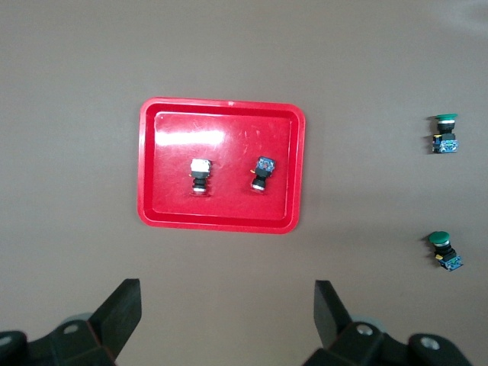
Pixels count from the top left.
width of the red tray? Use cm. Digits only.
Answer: 33.1
